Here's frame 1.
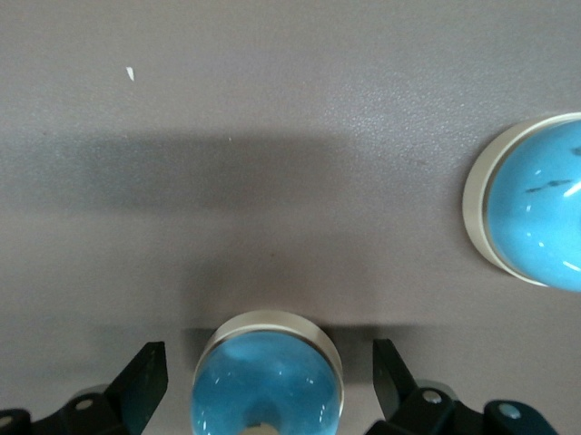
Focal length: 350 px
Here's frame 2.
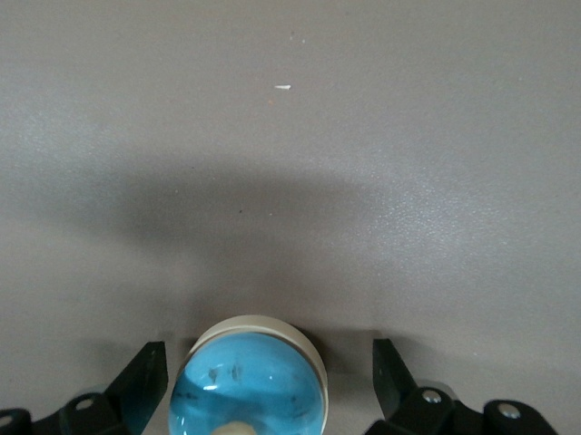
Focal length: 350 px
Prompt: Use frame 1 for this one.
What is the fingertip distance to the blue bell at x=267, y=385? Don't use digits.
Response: four centimetres

